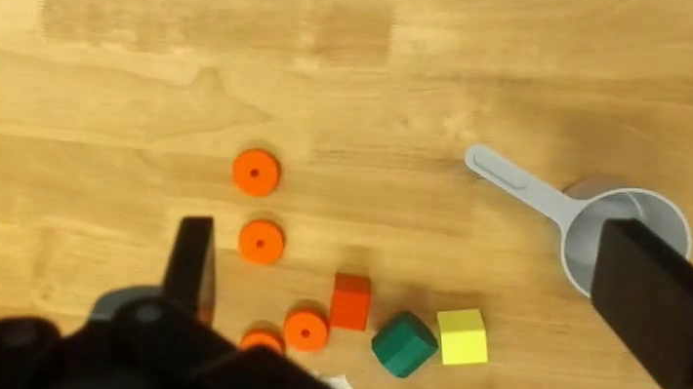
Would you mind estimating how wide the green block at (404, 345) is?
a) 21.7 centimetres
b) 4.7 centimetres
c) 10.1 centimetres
b
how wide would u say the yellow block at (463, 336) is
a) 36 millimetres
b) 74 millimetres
a
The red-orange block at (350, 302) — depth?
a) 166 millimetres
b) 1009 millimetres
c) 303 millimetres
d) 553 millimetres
d
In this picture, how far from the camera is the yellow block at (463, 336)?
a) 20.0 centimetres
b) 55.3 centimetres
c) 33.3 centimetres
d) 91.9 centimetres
b
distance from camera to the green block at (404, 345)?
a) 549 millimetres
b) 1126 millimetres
a
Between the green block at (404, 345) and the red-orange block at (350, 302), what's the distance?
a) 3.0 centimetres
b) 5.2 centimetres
b
